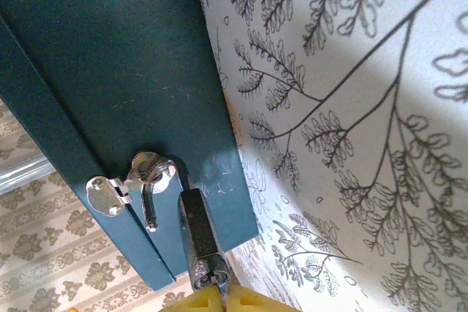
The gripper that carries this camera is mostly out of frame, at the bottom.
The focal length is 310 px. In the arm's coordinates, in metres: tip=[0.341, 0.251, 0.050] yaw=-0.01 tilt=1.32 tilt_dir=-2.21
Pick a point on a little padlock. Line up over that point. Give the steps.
Little padlock: at (198, 230)
Spot straight below the gripper: (330, 252)
Gap right in the image ≈ -0.025 m
Gap up in the image ≈ -0.006 m (as if seen from straight overhead; perspective puts the point's pixel above the landing spot)
Image right, in the arm's axes = (cos(yaw), sin(yaw)) = (cos(-0.01), sin(-0.01)) = (1.000, -0.010)
Image up, in the arm's axes = (-sin(yaw), cos(yaw)) = (0.010, 1.000)
Move = gap right · image right + gap up · image up = -0.025 · (1.000, -0.010) + (-0.006) · (0.010, 1.000) = (-0.025, -0.006) m
New position = tip + move = (0.341, 0.251) + (-0.025, -0.006) = (0.316, 0.245) m
Length of the move = √((-0.025)² + (-0.006)²) = 0.026 m
Lined up to begin with (within 0.02 m)? 0.026 ≥ 0.02, so no
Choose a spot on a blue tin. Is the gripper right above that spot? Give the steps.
Blue tin: at (109, 78)
Spot straight below the gripper: (330, 252)
Gap right in the image ≈ -0.085 m
Gap up in the image ≈ 0.004 m
Image right, in the arm's axes = (cos(yaw), sin(yaw)) = (cos(-0.01), sin(-0.01)) = (1.000, -0.010)
Image up, in the arm's axes = (-sin(yaw), cos(yaw)) = (0.010, 1.000)
Move = gap right · image right + gap up · image up = -0.085 · (1.000, -0.010) + 0.004 · (0.010, 1.000) = (-0.085, 0.005) m
New position = tip + move = (0.341, 0.251) + (-0.085, 0.005) = (0.256, 0.256) m
Length of the move = √((-0.085)² + 0.005²) = 0.085 m
Lined up (within 0.02 m)? 0.085 ≥ 0.02, so no
